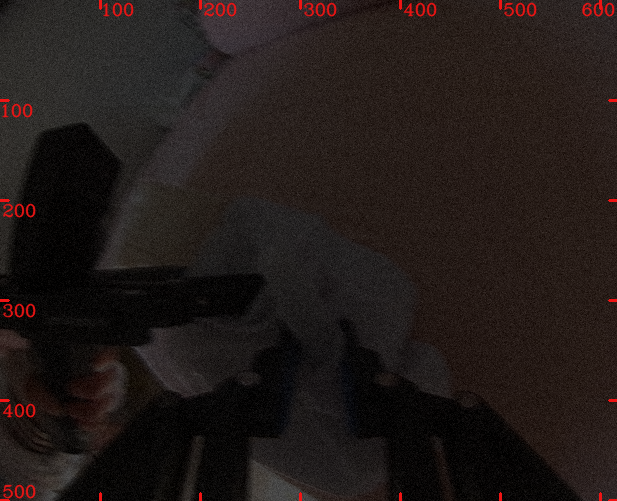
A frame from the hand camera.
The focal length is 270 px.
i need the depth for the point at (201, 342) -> 0.129 m
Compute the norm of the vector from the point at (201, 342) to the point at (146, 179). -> 0.726 m
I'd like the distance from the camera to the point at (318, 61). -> 0.439 m
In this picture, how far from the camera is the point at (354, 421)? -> 0.064 m
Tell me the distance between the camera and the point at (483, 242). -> 0.159 m
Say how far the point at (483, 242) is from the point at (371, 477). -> 0.160 m
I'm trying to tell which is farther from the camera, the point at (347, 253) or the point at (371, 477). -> the point at (347, 253)
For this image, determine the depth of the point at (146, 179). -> 0.664 m
